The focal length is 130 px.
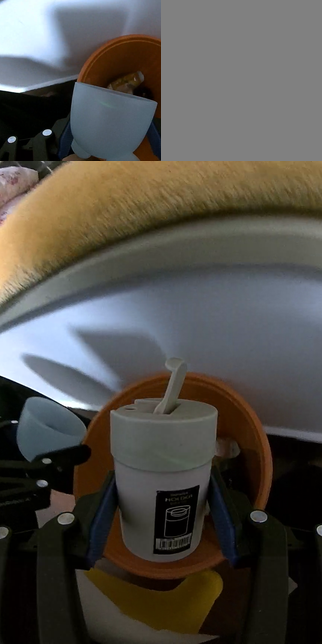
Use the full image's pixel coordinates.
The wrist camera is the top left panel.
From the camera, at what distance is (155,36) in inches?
8.56

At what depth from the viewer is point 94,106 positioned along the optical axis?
7.0 cm

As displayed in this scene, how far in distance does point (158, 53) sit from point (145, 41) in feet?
0.15

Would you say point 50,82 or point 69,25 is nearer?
point 69,25

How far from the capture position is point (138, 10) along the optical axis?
0.472ft

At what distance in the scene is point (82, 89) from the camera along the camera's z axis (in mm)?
79

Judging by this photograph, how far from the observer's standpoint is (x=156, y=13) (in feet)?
0.48

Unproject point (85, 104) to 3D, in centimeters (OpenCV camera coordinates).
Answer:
(0.3, 1.4, 7.5)

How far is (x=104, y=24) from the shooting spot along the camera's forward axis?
0.17m

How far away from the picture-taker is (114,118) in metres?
0.07

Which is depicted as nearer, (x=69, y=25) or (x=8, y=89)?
(x=69, y=25)

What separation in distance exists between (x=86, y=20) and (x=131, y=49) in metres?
0.12

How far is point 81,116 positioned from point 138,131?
3.8 cm

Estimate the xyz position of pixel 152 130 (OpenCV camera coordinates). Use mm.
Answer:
(51, 37, 78)

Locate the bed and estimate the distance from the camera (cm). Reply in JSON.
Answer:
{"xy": [48, 25], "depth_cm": 15.2}

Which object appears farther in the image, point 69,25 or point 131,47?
point 131,47

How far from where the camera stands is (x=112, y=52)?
0.23m

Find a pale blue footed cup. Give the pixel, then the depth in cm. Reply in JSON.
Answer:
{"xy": [110, 118], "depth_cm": 6.7}

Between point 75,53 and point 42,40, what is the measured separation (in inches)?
3.10
